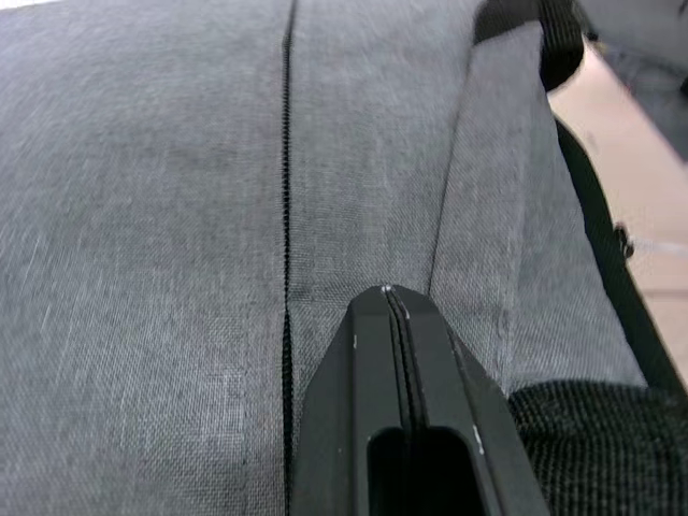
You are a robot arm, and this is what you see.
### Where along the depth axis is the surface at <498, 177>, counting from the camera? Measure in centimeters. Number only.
10.6

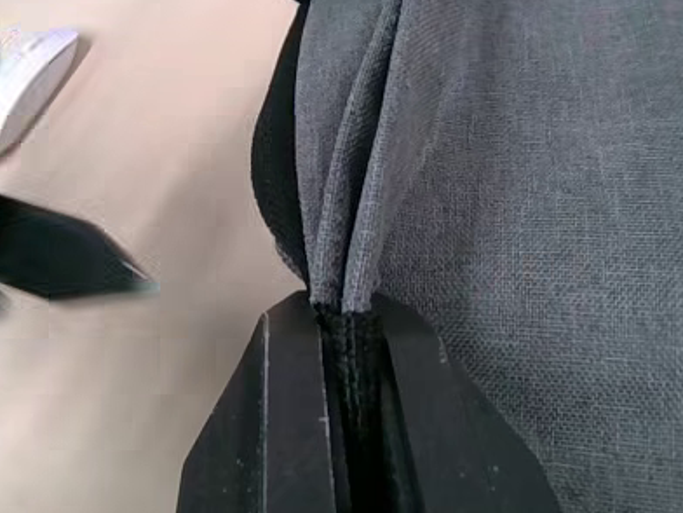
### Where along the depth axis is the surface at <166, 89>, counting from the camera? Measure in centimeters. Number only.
36.0

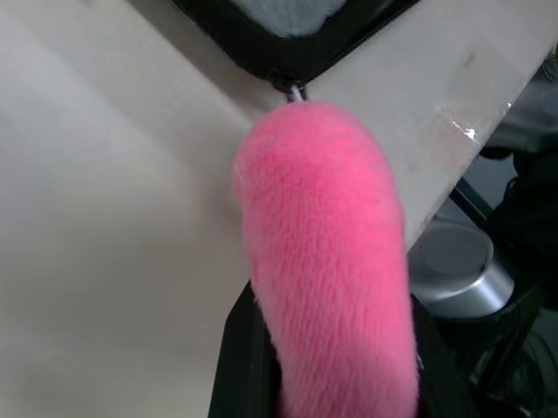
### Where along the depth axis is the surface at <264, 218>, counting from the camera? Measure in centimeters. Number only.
6.2

